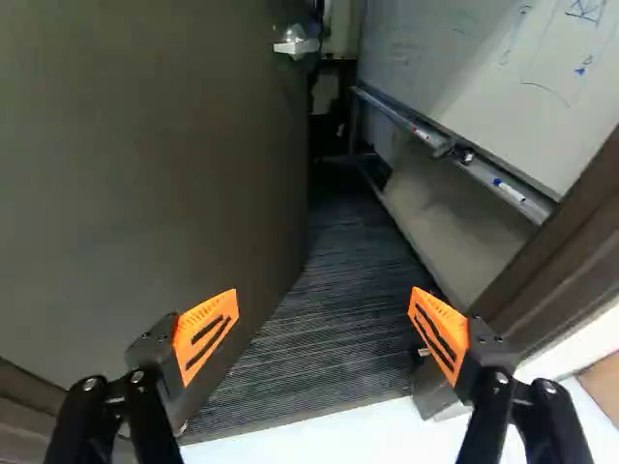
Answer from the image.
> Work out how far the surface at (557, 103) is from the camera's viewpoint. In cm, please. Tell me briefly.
About 57.8cm from the camera.
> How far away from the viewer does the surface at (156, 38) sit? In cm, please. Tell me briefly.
37.7cm, roughly.
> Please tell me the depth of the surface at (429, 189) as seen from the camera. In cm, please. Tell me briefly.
Looks like 132.1cm.
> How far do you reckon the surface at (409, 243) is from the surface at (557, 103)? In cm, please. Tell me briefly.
~96.1cm
